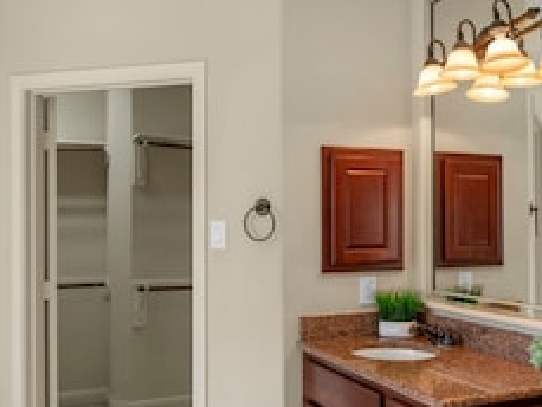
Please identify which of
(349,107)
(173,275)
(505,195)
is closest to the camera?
(505,195)

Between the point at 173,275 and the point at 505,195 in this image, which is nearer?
the point at 505,195

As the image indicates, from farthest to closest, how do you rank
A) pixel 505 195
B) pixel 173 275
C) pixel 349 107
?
pixel 173 275
pixel 349 107
pixel 505 195

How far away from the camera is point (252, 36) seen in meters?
3.06

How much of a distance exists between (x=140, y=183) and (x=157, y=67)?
193 cm

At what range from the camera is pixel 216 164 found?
10.2ft

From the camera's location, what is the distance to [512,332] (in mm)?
2430

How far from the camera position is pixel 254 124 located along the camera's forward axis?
3043mm

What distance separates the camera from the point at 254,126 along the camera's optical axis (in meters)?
3.04

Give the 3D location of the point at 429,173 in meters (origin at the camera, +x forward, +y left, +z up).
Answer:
(3.04, -0.73, 0.13)

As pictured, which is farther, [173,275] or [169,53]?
[173,275]

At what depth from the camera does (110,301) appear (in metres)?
5.22

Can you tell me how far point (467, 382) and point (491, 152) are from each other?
3.34 feet

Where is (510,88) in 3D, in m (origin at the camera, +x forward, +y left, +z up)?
(2.49, -0.91, 0.44)

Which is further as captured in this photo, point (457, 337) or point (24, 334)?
point (24, 334)

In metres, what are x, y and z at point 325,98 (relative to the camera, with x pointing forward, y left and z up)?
(3.05, -0.26, 0.47)

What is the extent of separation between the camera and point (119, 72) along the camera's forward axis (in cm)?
333

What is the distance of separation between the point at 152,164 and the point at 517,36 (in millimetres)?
3244

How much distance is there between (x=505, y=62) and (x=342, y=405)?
141 cm

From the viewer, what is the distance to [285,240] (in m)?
2.98

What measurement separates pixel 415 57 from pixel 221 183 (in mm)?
1067

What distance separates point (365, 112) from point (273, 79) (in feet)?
1.47

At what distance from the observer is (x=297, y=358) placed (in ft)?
9.78
